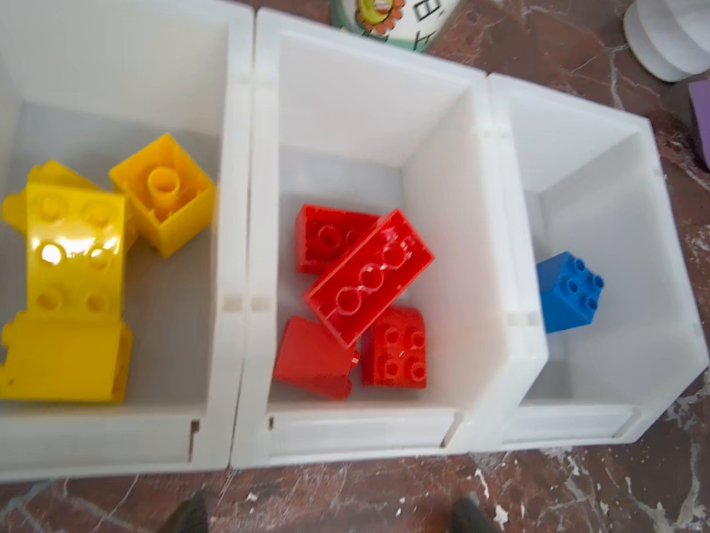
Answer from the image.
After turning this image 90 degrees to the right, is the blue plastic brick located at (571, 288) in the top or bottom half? bottom
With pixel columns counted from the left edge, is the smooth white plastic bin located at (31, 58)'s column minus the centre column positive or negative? negative
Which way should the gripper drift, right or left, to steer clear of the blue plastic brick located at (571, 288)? left
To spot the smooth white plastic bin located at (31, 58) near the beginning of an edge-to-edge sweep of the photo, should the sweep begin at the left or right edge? left
